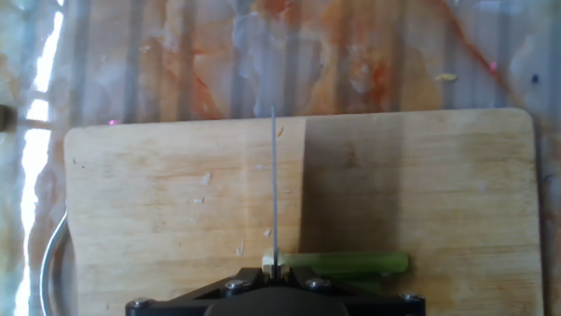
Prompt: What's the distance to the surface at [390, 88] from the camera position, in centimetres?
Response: Roughly 31.8 centimetres from the viewpoint.

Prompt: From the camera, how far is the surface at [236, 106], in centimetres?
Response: 31.9 centimetres or so.

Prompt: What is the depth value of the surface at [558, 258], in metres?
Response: Estimated at 0.316 metres.

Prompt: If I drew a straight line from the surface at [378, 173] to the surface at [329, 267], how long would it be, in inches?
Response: My estimate is 2.9 inches.

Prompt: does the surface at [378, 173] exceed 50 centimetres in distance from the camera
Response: No.

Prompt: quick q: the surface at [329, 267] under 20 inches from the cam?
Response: Yes.

